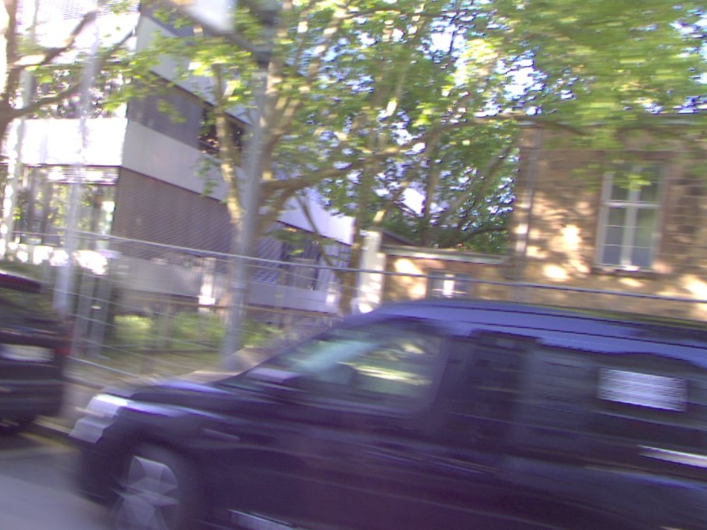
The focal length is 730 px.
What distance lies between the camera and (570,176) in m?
22.9

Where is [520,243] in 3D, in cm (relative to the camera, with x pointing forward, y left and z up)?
(2321, -484, 59)

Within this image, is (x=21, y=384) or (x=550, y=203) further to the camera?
(x=550, y=203)

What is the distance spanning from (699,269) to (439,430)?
19.5m

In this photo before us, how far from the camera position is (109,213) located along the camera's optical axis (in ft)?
88.9

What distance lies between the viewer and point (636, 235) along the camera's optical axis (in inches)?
880

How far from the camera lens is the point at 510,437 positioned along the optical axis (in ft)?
12.9

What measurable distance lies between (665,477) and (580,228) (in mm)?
19621

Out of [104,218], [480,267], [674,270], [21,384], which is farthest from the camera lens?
[104,218]

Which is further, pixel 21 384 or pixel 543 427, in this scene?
pixel 21 384

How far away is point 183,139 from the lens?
96.9 ft

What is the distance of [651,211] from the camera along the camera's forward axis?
22255 mm

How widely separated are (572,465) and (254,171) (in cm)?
729

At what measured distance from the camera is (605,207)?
22659 millimetres

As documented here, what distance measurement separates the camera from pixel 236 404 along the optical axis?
4.22 meters

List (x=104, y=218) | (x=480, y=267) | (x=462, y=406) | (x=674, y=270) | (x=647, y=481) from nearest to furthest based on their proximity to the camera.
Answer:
(x=647, y=481) < (x=462, y=406) < (x=674, y=270) < (x=480, y=267) < (x=104, y=218)

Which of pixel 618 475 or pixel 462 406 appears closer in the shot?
pixel 618 475

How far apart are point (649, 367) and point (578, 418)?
16.3 inches

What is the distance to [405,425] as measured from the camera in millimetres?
3981

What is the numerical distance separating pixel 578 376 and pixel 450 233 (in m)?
35.0

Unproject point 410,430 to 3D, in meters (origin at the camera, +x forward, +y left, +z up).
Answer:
(4.00, -0.29, -0.85)

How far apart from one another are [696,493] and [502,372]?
1.00 metres

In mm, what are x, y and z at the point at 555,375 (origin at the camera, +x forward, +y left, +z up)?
(3864, -984, -537)
